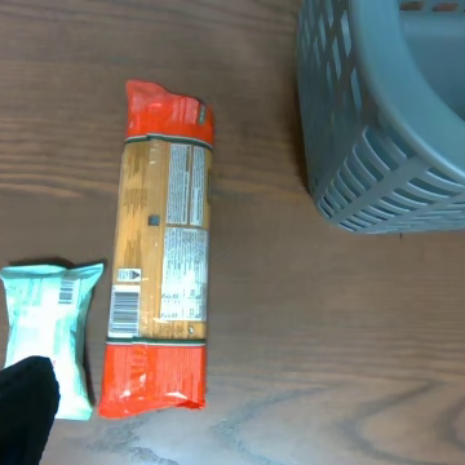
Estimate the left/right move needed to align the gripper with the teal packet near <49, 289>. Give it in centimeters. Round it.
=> For the teal packet near <49, 289>: 17 cm to the left.
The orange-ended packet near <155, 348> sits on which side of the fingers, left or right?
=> For the orange-ended packet near <155, 348>, it's left.
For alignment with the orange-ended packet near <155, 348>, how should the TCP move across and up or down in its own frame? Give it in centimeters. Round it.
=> To center the orange-ended packet near <155, 348> on the tool axis, the gripper moves 8 cm to the left and 17 cm down.
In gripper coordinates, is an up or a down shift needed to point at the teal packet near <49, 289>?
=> In the gripper frame, pointing straight at the teal packet near <49, 289> requires the gripper to move down.
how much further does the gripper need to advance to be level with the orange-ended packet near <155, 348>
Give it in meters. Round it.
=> The orange-ended packet near <155, 348> is 0.20 m ahead.
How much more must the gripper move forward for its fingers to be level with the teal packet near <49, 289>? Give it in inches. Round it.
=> 9 in along the approach axis.
